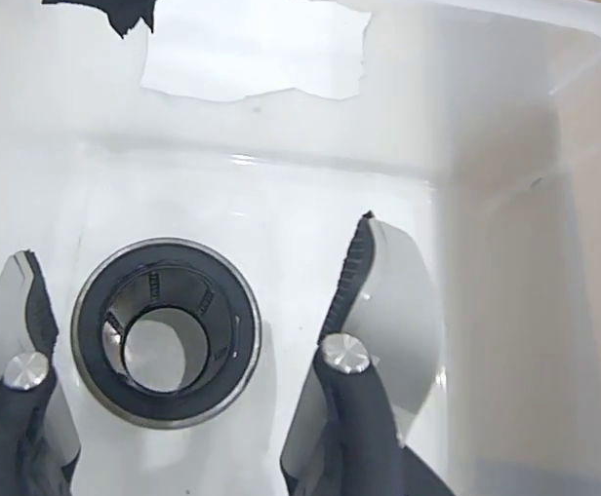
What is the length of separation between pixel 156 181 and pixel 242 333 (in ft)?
0.345

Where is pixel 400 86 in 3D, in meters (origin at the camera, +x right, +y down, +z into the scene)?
(0.035, -0.058, 0.177)

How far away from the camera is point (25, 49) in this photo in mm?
135

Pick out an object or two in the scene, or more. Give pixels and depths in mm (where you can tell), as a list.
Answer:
- black-and-metal ring bearing (167, 346)
- paper label (260, 48): 197 mm

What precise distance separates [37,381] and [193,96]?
13.9 cm

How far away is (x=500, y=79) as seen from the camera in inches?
6.84

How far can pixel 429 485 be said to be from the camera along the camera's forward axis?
0.270 feet

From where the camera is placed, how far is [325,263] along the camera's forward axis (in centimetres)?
21.3

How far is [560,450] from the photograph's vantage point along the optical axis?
155 millimetres

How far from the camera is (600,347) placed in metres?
0.148

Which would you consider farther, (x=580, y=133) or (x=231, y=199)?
(x=231, y=199)

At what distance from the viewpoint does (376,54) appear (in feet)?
0.526

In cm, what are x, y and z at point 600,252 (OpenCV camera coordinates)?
(8.8, 0.1, 15.3)

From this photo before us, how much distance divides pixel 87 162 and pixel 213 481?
146mm

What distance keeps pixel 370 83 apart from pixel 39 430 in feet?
0.500

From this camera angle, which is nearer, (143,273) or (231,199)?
(143,273)

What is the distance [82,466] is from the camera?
0.538ft

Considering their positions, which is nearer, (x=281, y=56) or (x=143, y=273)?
(x=143, y=273)
